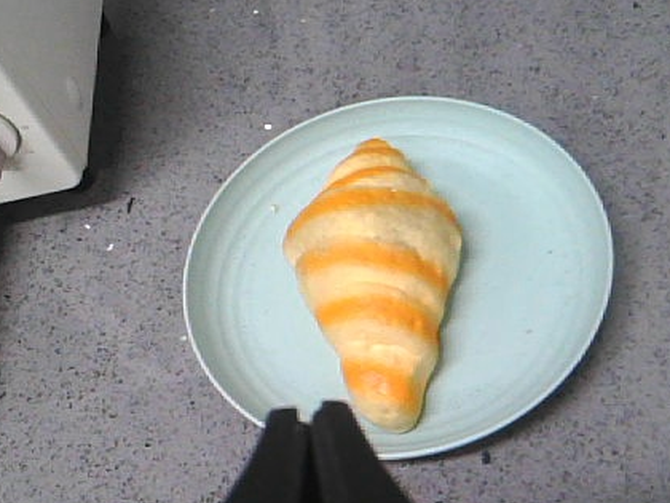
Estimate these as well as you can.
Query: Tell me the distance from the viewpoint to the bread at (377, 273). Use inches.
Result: 13.4
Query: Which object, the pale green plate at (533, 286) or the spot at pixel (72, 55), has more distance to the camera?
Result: spot at pixel (72, 55)
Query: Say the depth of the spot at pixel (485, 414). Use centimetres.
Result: 33.2
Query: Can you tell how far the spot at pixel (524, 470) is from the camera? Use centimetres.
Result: 32.4
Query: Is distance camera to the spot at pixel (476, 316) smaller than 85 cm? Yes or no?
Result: yes
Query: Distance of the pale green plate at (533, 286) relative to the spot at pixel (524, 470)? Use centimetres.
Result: 8.6
